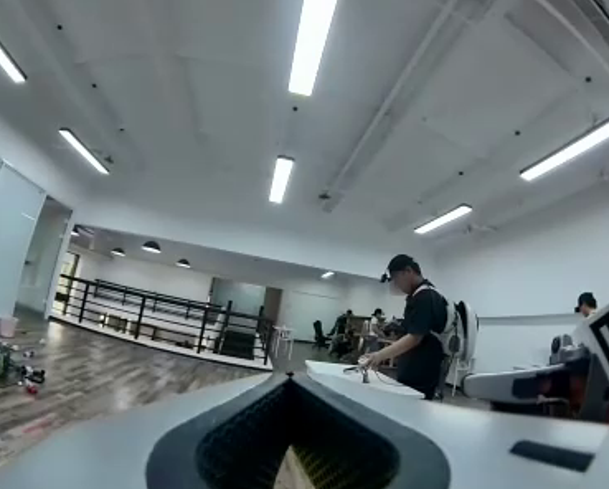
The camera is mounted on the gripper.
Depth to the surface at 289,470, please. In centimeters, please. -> It's 143.3 cm away.
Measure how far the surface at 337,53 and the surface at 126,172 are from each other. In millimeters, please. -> Just about 4894 mm.
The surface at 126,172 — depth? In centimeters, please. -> 467.2 cm.
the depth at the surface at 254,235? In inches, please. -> 199.6 in or so.
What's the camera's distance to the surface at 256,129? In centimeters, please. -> 357.9 cm from the camera.
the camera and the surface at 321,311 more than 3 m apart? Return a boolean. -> True
